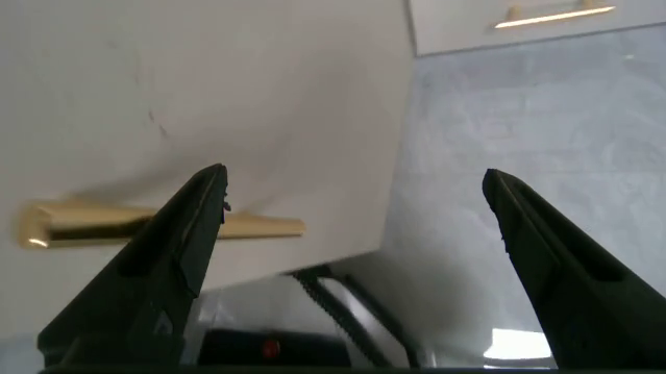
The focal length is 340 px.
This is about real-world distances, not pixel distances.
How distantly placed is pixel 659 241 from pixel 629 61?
337mm

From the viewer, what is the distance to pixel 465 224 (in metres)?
0.71

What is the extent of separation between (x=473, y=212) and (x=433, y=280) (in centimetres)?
16.7

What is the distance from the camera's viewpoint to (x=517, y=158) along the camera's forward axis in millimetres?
693

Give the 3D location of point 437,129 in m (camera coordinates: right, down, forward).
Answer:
(0.229, -0.127, 0.756)

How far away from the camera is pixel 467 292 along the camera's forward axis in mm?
695

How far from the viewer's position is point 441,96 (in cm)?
76.2

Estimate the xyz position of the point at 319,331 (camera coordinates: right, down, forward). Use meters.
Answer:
(-0.022, 0.225, 0.531)

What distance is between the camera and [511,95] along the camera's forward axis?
71.2 cm

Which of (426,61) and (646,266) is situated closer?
(646,266)

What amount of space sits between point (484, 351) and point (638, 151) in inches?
18.56

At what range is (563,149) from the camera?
66.7cm

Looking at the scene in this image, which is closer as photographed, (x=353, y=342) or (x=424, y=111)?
(x=353, y=342)

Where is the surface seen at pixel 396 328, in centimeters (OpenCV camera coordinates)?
(9.6, 21.6, 52.1)

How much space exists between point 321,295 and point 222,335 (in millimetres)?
206

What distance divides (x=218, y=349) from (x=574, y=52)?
2.893 ft

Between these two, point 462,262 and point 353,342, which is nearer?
point 353,342

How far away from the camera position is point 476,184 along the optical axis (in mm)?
718

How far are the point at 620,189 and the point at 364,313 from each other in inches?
20.83

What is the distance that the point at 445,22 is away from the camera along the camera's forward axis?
575mm

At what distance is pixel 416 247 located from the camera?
739 millimetres
